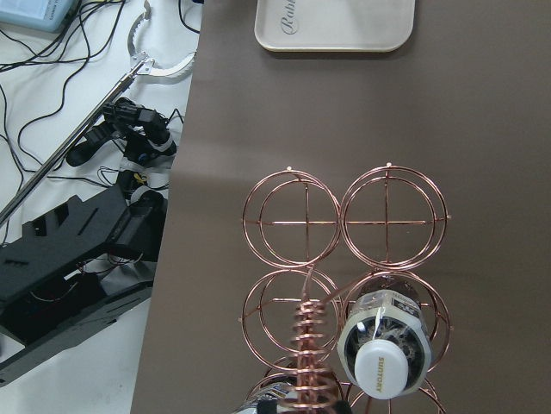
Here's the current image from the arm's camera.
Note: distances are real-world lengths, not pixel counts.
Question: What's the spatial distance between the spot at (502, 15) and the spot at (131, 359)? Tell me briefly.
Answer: 0.770 metres

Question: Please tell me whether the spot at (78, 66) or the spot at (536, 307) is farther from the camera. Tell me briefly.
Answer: That's the spot at (78, 66).

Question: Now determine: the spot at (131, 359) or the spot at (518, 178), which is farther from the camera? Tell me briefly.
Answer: The spot at (131, 359) is the more distant one.

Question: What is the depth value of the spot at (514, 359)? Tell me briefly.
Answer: Maybe 0.467 metres.

